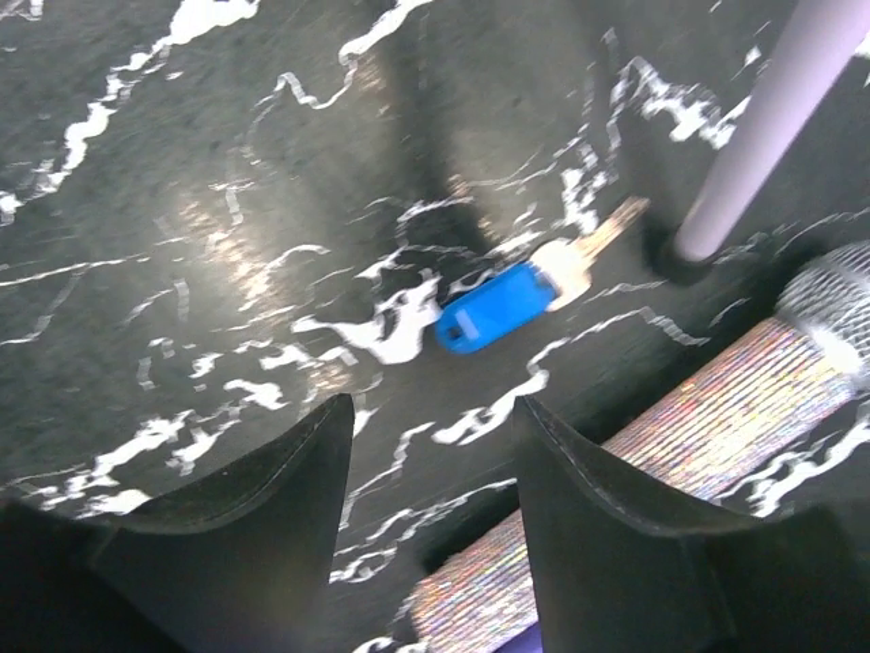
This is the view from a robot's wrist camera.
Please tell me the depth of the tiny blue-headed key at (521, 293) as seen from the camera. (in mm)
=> Maybe 204 millimeters.
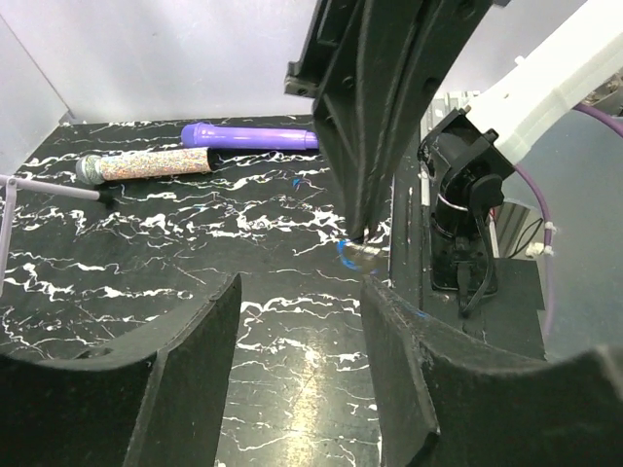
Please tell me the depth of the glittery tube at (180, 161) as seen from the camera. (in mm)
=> Maybe 609 millimeters.
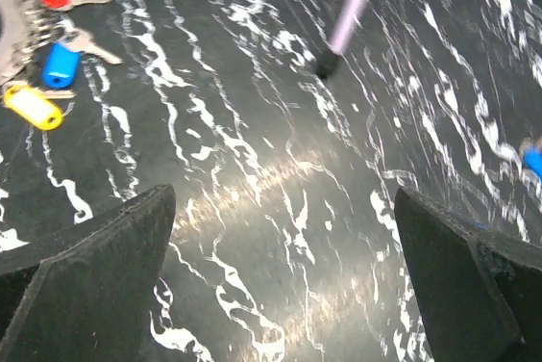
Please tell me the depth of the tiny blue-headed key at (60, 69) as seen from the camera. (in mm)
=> Maybe 323 millimeters.
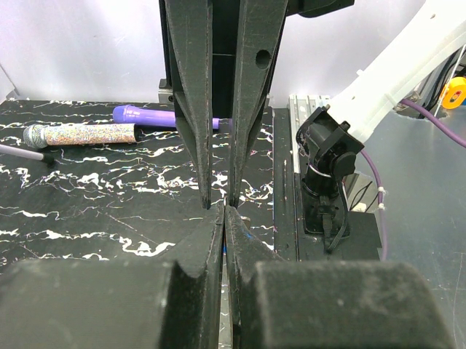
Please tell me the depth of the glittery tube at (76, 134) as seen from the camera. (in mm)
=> Maybe 584 millimeters.
